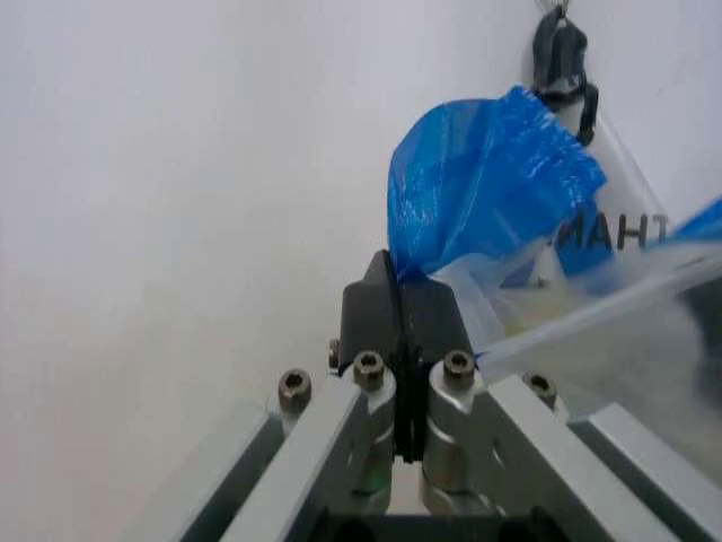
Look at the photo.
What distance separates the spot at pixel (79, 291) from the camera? Approximately 16.2 in.
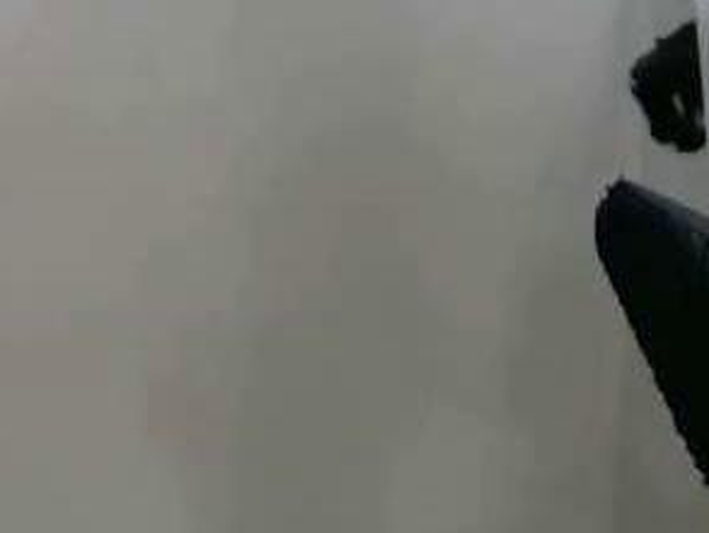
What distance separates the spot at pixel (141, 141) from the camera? Approximately 18.1 in.
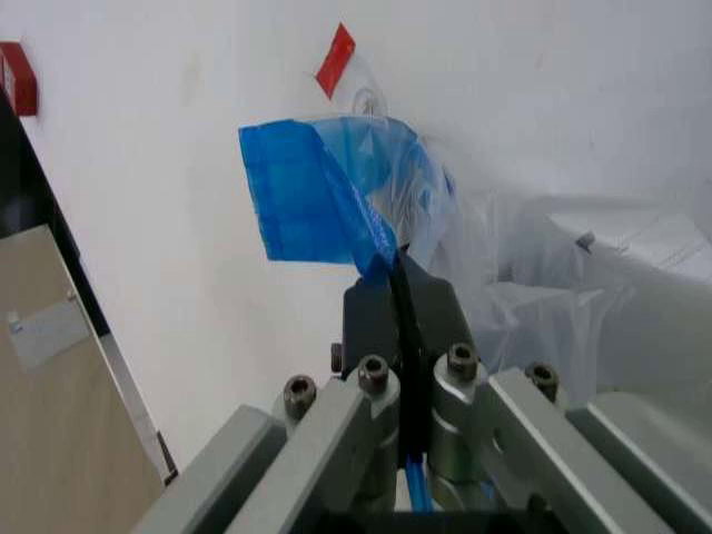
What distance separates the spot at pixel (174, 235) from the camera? Approximately 23.9 in.
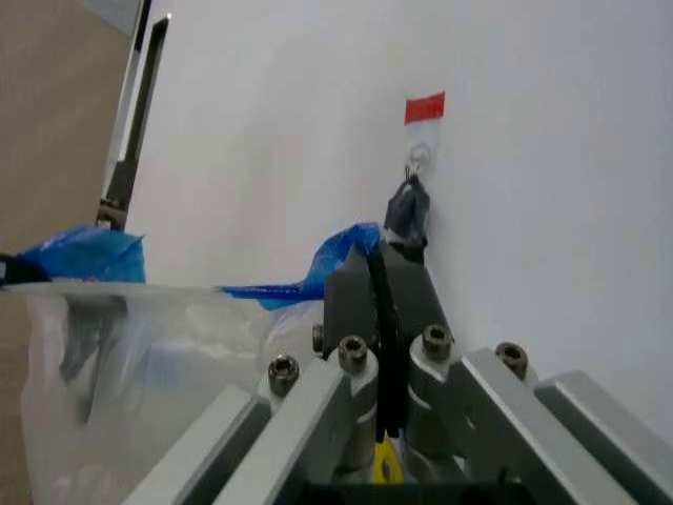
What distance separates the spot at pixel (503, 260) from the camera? Approximately 13.7 in.
